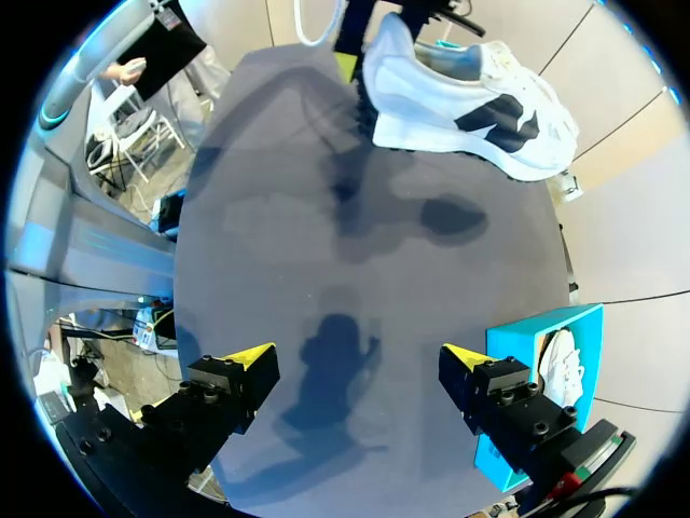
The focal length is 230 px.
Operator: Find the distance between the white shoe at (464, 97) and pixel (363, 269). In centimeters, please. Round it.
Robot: It's about 31 centimeters.
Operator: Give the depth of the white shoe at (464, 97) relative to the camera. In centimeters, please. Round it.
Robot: The depth is 13 centimeters.
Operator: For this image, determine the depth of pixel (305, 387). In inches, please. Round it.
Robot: 14 inches from the camera.
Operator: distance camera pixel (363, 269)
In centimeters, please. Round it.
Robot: Close to 40 centimeters.
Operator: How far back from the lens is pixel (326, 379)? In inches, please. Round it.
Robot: That's 14 inches.
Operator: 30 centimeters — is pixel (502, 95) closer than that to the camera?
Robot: Yes.
